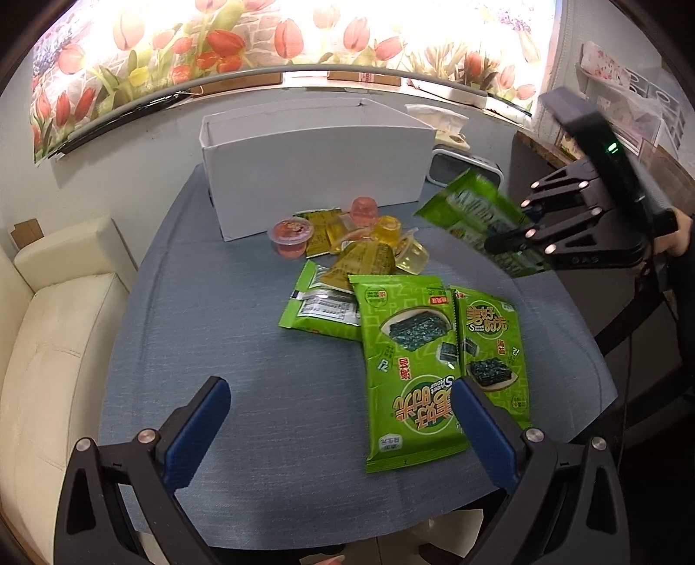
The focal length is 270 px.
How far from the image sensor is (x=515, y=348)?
0.209 m

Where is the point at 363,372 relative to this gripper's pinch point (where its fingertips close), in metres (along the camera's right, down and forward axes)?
(0.017, 0.022, 0.076)

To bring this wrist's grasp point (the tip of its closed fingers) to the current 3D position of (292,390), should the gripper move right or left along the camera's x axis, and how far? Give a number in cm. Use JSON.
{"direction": "left", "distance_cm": 3.8}

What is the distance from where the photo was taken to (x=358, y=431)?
0.582 ft

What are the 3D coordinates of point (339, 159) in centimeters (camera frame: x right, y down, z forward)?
(-0.4, -15.8, 27.1)

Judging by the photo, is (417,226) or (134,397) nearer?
(134,397)

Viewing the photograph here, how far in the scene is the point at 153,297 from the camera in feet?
0.765

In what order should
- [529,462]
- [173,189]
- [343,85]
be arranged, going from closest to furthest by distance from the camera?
1. [529,462]
2. [343,85]
3. [173,189]

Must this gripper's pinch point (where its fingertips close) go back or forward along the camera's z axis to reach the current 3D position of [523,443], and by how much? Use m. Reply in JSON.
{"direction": "back", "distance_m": 0.070}

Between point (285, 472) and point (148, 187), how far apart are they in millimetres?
750

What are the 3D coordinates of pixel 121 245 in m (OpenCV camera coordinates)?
(-0.710, -0.175, 0.624)

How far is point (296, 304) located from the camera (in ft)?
0.758

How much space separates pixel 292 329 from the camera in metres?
0.226

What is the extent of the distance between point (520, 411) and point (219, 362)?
0.256m

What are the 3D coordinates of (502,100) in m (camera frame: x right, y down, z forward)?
(0.473, -0.592, 0.514)

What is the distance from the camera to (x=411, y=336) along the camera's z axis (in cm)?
18.7

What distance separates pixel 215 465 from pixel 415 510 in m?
0.147

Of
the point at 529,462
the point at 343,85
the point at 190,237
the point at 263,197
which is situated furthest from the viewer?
the point at 343,85

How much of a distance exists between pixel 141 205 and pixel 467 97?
0.980m

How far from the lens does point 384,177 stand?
12.45 inches

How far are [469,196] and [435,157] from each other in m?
0.267

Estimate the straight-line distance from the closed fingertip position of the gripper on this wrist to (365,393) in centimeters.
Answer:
7.7

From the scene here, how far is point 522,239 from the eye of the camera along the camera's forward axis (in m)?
0.172

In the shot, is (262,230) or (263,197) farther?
(262,230)

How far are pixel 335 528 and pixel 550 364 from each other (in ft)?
0.839

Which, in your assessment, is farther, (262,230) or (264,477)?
(262,230)

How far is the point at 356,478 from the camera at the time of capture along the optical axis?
15.6 cm
